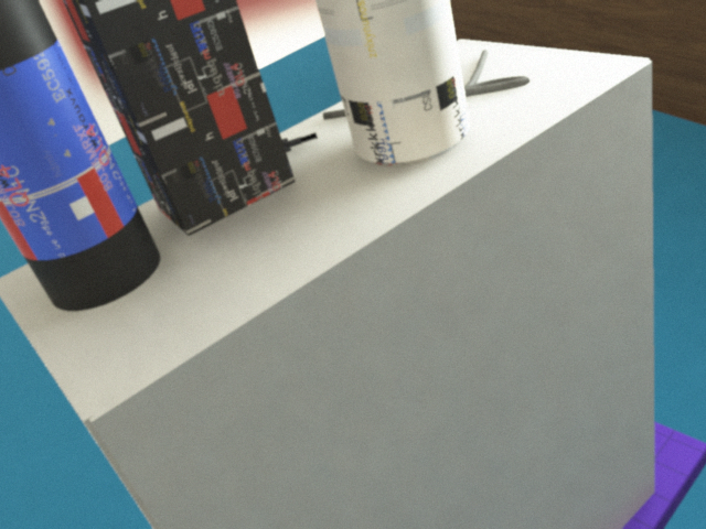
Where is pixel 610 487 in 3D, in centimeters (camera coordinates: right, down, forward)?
(28.3, 24.5, 75.3)

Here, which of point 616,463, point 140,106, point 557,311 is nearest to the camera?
point 140,106

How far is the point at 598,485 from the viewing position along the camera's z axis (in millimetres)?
733

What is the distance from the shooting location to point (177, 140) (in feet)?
1.51

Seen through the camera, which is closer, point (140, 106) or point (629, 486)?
point (140, 106)

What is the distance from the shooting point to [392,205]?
45.5cm

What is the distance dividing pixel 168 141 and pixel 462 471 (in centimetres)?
34.5

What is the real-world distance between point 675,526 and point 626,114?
1.49 m

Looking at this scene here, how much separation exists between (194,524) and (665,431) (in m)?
0.71

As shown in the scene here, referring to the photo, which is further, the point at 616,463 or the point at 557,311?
the point at 616,463

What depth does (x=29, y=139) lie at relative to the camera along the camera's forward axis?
38.1 centimetres

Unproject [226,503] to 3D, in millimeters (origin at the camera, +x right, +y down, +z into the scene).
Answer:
(-76, 144, 419)

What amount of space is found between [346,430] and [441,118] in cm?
22.3

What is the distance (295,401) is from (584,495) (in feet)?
1.42

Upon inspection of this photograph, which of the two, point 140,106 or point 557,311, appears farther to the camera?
point 557,311

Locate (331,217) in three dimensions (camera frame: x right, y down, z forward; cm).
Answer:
(-1.4, -3.1, 46.1)

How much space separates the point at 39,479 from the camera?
7.830 feet

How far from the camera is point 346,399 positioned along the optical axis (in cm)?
45.4

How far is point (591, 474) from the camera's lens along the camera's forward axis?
714 millimetres

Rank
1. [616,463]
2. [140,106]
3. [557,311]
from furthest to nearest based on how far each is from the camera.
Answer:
1. [616,463]
2. [557,311]
3. [140,106]

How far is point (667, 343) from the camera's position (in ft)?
7.18

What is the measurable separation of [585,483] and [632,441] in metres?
0.08

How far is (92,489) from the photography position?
7.497 ft
